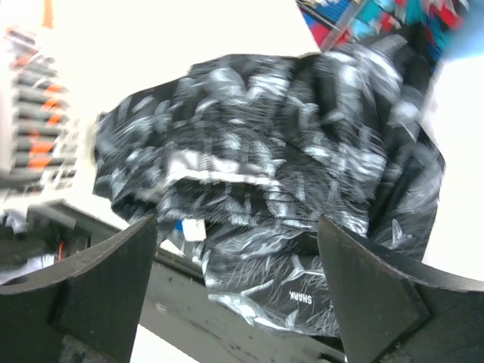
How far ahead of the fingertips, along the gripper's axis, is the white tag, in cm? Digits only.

11

